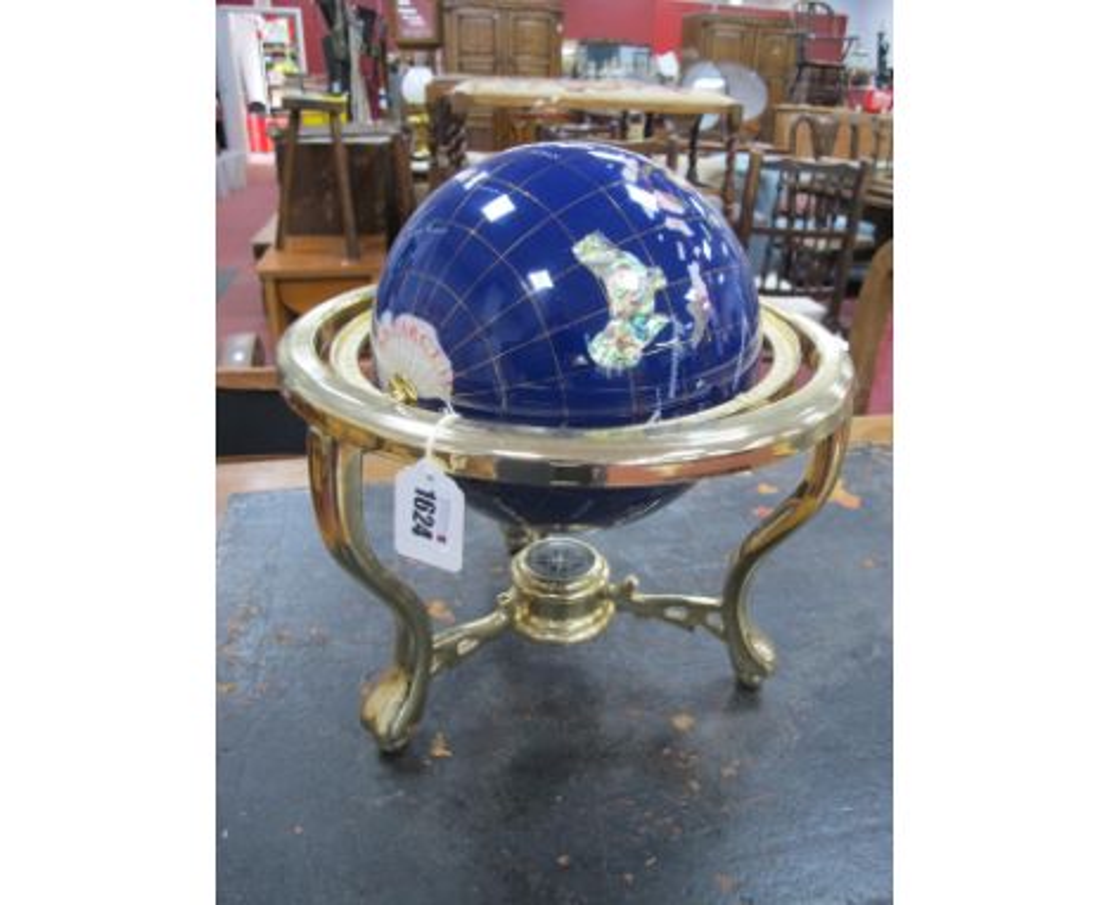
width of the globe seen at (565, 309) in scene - 21.5 cm
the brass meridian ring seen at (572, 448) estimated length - 29.9 cm
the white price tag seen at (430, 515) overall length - 5.9 cm
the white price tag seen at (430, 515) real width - 4.0 cm
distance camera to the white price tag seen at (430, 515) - 57.3 cm
